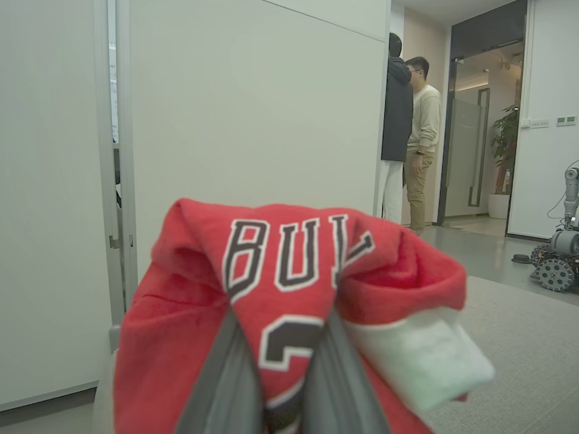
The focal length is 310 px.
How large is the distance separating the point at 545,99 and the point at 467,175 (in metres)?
1.300

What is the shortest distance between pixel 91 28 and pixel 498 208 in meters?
4.746

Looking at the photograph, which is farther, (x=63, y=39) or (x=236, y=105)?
(x=236, y=105)

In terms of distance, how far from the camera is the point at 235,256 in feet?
0.264

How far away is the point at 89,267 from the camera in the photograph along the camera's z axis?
79.9 cm

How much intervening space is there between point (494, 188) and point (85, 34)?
15.770ft

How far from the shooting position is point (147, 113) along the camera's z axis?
82.7 centimetres

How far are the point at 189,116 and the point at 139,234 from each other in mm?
380

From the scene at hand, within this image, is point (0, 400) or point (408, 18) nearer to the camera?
point (0, 400)

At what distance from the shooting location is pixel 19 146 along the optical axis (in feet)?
2.228

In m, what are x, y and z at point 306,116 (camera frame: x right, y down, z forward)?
(0.062, -0.365, 1.112)

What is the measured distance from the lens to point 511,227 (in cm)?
338.5

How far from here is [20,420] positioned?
2.378ft

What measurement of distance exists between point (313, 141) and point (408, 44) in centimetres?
326.6

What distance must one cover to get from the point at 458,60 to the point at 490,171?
1.527 meters

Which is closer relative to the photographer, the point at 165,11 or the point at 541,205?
the point at 165,11

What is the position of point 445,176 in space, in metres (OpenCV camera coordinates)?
(2.027, -0.521, 4.049)

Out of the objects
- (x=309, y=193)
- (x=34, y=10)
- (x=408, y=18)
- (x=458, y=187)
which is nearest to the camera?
(x=34, y=10)

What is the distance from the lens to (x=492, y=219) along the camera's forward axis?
407.0cm

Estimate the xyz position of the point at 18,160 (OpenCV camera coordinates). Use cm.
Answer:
(-66.1, -13.8, 68.3)

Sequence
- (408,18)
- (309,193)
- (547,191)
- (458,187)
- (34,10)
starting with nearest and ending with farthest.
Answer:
(34,10) → (309,193) → (547,191) → (408,18) → (458,187)

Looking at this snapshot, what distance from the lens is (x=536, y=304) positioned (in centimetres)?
79.5

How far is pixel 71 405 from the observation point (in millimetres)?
797
